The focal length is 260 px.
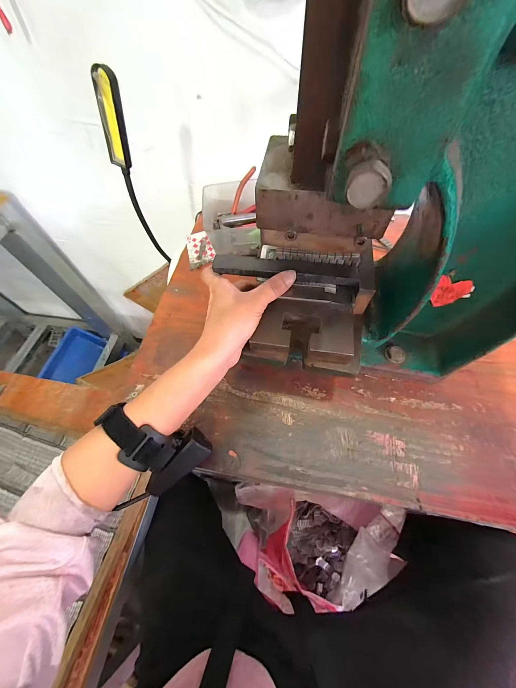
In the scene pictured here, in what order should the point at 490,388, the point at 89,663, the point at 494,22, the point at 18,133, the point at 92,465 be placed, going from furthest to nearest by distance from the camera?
the point at 18,133 → the point at 89,663 → the point at 490,388 → the point at 92,465 → the point at 494,22

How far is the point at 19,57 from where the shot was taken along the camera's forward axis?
15.47 inches

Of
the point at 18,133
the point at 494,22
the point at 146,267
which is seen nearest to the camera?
the point at 494,22

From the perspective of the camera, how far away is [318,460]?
0.294 m

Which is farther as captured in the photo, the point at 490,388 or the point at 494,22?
the point at 490,388

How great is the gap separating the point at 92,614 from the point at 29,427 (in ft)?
1.157

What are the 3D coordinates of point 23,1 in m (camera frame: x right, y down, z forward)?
(-0.328, -0.479, 0.357)

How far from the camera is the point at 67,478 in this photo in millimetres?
204

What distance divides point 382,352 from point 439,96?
0.279m

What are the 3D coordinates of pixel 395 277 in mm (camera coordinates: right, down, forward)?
(159, -77, 297)

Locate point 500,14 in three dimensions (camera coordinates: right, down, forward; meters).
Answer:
(0.072, -0.098, 0.076)

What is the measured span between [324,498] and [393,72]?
63.6 cm

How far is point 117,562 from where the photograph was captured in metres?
0.422

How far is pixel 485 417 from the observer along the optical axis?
31.2 cm

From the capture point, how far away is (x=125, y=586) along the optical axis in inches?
17.79

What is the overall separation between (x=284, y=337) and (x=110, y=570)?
483 mm

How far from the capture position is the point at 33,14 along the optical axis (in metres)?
0.368

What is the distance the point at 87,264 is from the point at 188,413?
0.815 meters

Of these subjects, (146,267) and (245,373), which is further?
(146,267)

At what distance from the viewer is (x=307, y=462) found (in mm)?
292

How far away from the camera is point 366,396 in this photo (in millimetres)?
329

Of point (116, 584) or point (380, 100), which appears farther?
point (116, 584)

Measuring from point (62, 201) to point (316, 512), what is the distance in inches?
44.33
